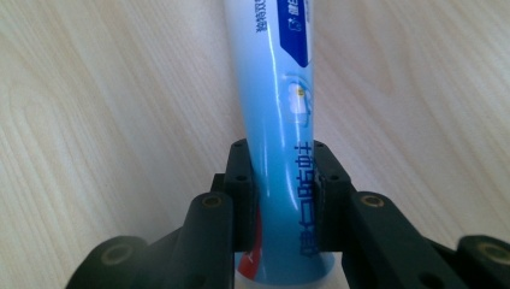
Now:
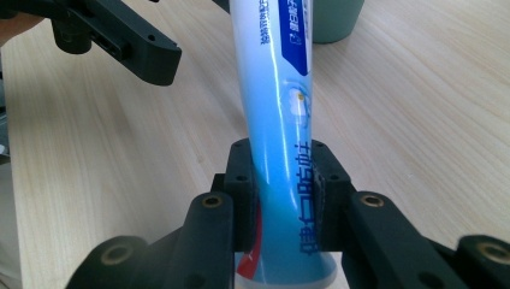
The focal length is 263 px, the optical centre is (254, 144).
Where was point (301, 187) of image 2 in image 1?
moved
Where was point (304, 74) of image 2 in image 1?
moved
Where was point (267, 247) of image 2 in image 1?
moved
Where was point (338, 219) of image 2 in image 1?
on the gripper
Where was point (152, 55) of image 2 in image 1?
moved
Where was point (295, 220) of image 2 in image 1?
moved
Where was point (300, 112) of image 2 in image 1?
moved
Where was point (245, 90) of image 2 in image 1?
moved
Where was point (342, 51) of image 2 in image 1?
out of view
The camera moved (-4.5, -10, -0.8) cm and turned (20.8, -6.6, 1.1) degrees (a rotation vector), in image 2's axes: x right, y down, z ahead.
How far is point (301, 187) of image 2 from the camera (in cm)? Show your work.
In image 1: it moved, so can't triangulate
Depth by eye ~ 8.2 cm
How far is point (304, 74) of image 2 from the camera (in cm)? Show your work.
In image 1: it moved, so can't triangulate
Depth by eye ~ 8.4 cm
